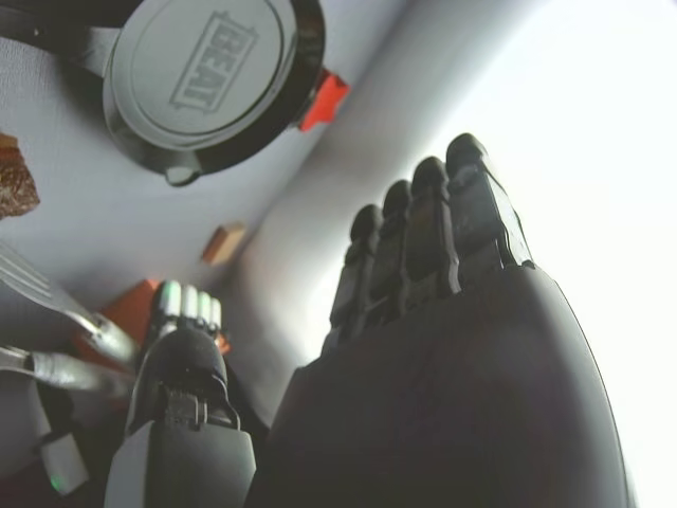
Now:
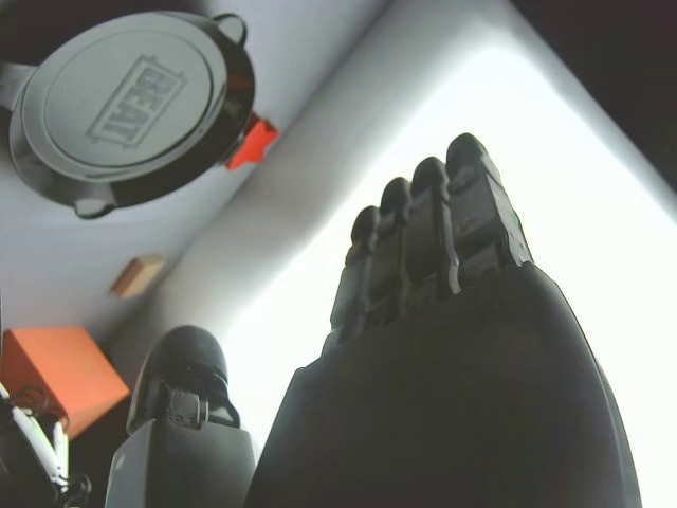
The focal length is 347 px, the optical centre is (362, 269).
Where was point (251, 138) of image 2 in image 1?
[322, 95]
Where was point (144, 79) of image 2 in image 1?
[218, 38]
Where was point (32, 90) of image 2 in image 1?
[119, 55]
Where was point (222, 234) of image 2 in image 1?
[297, 200]
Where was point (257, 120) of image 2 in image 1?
[327, 74]
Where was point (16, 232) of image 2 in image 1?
[118, 202]
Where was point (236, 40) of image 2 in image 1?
out of view
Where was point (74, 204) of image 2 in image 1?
[165, 173]
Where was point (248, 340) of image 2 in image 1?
[325, 303]
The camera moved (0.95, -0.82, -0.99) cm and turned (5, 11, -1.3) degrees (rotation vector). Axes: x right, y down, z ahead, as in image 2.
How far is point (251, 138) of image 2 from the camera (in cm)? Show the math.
Same point in image 1: (322, 95)
Lens distortion: small
Corrected for the turn = (322, 95) rotated by (-5, -11, 1.3) degrees = (259, 124)
Parallax in y = 124 − 138 = -14 px
Pixels from centre = 124 − 269 = -145 px
Depth = (focal length × move down − pixels from centre × move ahead) / parallax = (347 × (-0.82) − (-145) × (-0.99)) / (-14) = (-284.54 − 143.55) / (-14) = -428.09 / (-14) = 30.6 cm
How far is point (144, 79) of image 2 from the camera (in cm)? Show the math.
Same point in image 1: (218, 38)
Lens distortion: small
Corrected for the turn = (218, 38) rotated by (-5, -11, 1.3) degrees = (149, 55)
Parallax in y = 55 − 79 = -24 px
Pixels from centre = 55 − 269 = -214 px
Depth = (focal length × move down − pixels from centre × move ahead) / parallax = (347 × (-0.82) − (-214) × (-0.99)) / (-24) = (-284.54 − 211.86) / (-24) = -496.4 / (-24) = 20.7 cm
